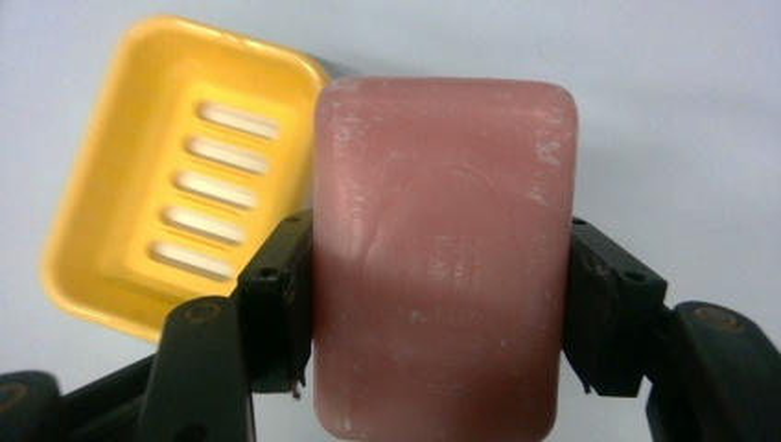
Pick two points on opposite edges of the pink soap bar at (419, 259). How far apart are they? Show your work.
Physical size ≈ 4.4 cm
Edges: (315, 258), (565, 262)
Size in the image = √((565 − 315)² + (262 − 258)²) = 250 px
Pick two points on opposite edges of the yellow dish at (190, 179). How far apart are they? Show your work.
Physical size ≈ 12.7 cm
Edges: (135, 334), (243, 38)
Size in the image = √((243 − 135)² + (334 − 38)²) = 315 px
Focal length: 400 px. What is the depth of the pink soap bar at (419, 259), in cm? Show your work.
Depth = focal length × physical size / size in the image = 400 × 4.4 / 250 = 7.0 cm
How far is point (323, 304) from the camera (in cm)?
7.5
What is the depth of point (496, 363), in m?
0.07
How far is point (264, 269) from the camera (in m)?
0.07
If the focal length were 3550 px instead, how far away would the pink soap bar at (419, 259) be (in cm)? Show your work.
Depth = focal length × physical size / size in the image = 3550 × 4.4 / 250 = 62.5 cm
